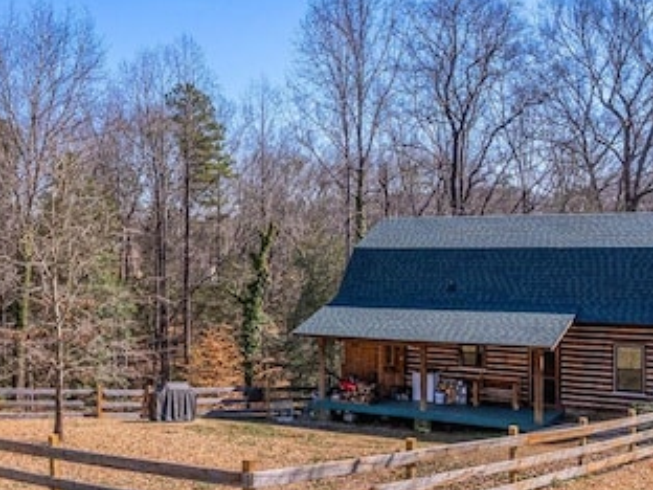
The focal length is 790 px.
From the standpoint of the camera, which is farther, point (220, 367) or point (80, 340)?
point (220, 367)

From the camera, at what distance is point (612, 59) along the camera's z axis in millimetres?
34447

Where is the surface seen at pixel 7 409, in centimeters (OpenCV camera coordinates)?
(-971, 500, 2316)

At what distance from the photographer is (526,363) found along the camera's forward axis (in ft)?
74.0

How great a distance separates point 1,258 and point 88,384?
5.43m

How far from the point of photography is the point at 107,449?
17.2 meters

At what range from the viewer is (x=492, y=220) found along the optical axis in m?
26.1

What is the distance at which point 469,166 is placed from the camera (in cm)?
3741

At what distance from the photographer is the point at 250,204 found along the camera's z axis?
134 feet

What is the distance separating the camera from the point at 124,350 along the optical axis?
83.5 ft

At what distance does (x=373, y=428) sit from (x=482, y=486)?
9.85 meters

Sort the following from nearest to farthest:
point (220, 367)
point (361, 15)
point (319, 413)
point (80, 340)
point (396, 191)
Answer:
point (80, 340) < point (319, 413) < point (220, 367) < point (361, 15) < point (396, 191)

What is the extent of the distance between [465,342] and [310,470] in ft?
45.0

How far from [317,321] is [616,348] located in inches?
337

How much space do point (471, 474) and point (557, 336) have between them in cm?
1098

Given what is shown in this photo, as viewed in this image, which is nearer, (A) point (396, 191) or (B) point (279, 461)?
(B) point (279, 461)

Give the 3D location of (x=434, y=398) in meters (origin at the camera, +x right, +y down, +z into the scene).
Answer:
(3.05, 4.42, 22.78)

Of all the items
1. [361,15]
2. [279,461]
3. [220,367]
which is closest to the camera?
[279,461]

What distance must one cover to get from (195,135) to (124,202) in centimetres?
471

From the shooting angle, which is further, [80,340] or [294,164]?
[294,164]

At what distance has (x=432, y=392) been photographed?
22822 mm

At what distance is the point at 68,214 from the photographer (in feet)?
66.2

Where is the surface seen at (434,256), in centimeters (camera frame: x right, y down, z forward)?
(341, 38, 2550)
